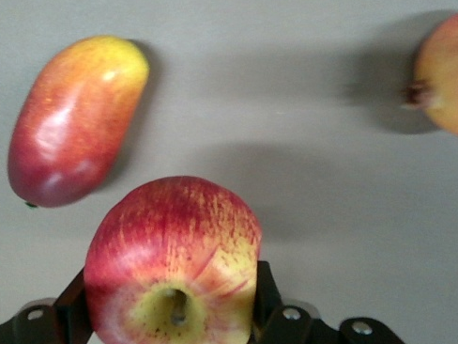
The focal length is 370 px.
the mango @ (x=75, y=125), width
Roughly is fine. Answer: 6 cm.
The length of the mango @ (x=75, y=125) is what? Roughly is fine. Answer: 11 cm.
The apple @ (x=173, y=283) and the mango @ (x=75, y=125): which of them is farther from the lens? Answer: The mango.
